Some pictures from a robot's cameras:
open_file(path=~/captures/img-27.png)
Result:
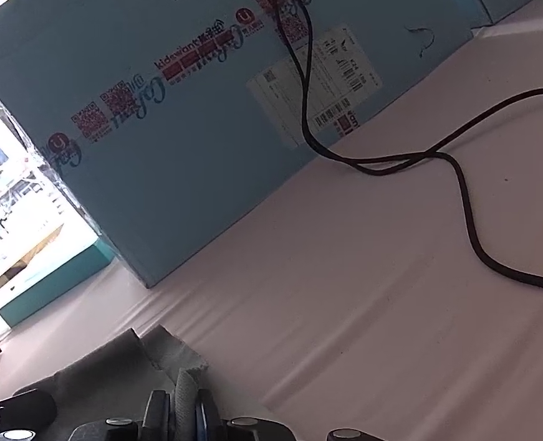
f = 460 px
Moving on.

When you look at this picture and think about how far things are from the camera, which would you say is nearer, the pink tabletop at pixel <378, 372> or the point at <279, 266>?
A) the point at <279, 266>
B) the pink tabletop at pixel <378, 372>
B) the pink tabletop at pixel <378, 372>

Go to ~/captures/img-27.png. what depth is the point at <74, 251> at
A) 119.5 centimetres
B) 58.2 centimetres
B) 58.2 centimetres

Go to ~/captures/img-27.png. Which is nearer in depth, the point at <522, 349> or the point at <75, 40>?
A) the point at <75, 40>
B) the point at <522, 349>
B) the point at <522, 349>

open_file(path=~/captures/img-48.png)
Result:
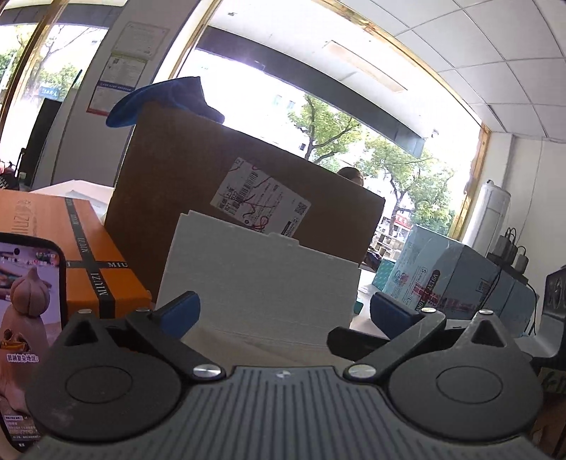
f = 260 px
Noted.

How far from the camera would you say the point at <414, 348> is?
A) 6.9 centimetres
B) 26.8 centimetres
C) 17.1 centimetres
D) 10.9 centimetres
A) 6.9 centimetres

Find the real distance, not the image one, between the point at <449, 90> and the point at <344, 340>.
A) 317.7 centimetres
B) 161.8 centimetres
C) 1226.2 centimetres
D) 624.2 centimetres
A) 317.7 centimetres

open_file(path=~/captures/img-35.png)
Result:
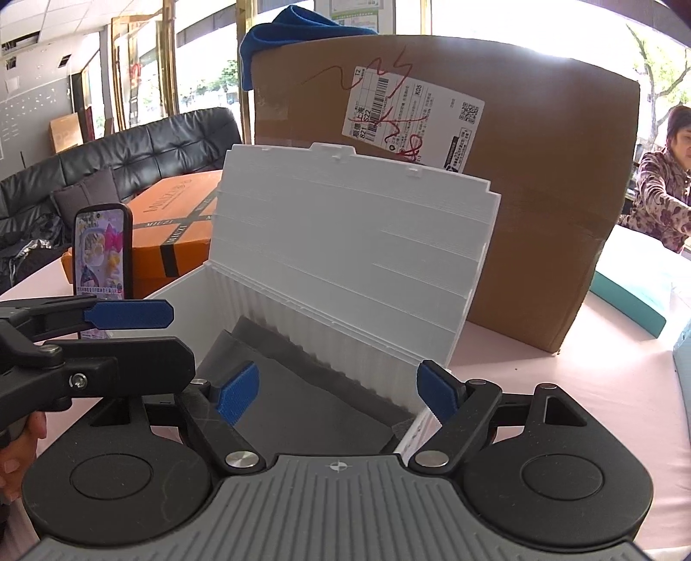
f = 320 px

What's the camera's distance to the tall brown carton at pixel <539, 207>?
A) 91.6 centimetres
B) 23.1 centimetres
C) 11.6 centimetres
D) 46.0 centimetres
B) 23.1 centimetres

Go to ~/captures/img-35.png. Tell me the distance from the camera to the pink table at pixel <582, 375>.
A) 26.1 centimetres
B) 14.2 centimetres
A) 26.1 centimetres

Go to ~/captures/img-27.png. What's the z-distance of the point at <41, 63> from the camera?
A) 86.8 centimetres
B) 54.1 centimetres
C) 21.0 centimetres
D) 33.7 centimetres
D) 33.7 centimetres

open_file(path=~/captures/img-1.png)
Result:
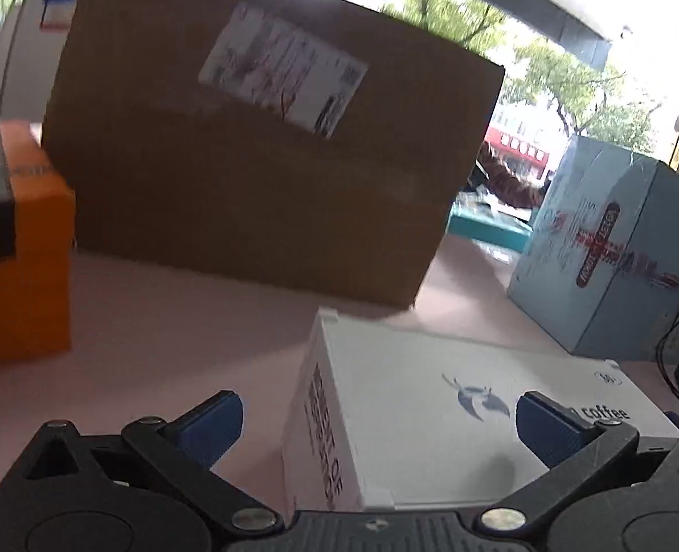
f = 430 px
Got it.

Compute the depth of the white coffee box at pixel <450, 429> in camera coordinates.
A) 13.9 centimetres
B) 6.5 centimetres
A) 13.9 centimetres

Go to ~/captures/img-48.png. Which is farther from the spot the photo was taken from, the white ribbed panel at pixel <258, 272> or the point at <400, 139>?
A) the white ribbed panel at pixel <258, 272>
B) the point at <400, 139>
B) the point at <400, 139>

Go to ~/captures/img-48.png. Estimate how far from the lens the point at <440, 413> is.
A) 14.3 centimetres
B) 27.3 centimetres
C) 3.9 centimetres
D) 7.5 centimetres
C) 3.9 centimetres

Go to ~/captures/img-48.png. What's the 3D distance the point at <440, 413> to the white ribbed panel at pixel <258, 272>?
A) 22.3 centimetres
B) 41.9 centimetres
A) 22.3 centimetres

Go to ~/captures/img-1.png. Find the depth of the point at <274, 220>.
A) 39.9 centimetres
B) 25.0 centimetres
A) 39.9 centimetres

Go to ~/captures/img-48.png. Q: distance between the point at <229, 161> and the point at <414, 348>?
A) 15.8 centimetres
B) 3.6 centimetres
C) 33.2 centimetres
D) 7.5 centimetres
C) 33.2 centimetres

